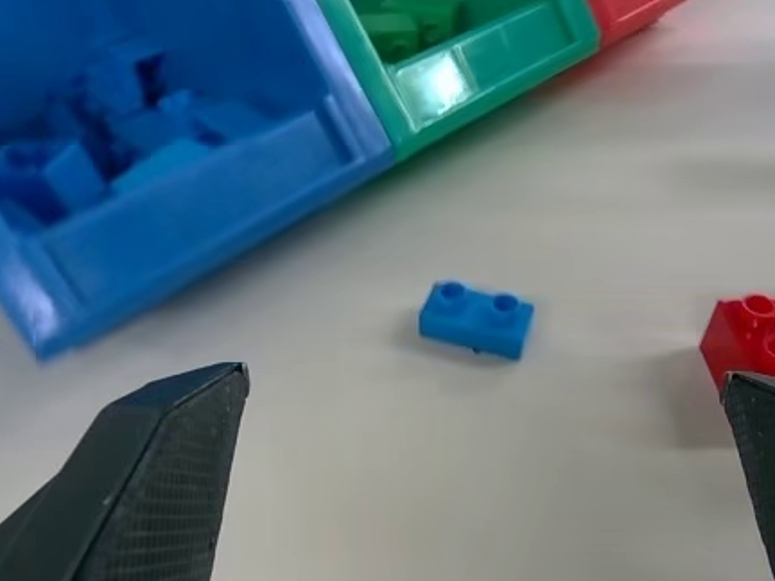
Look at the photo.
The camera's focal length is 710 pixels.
Prompt: The small blue block at (467, 318) — how long is it?
Response: 1.2 inches

Prompt: Width across the small blue block at (467, 318), please.
Response: 0.7 inches

Prompt: Camera distance of the green block at (391, 31)?
Response: 11.7 inches

